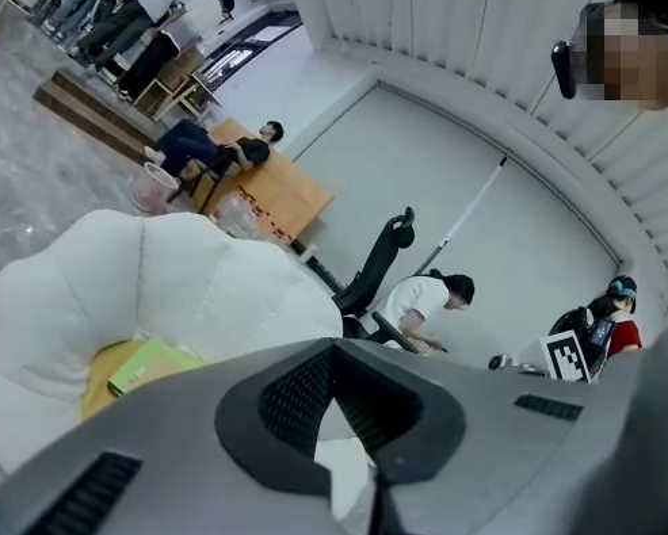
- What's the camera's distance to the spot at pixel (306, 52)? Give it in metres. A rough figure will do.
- 1.95 metres
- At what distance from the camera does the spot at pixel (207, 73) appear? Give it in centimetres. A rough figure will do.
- 307 centimetres
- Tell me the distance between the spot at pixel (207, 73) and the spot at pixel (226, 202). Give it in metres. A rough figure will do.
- 4.86 metres
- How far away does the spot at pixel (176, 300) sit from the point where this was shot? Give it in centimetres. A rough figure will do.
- 41 centimetres
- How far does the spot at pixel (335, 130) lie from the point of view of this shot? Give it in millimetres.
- 1850 millimetres
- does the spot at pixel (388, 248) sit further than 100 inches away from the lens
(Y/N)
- N
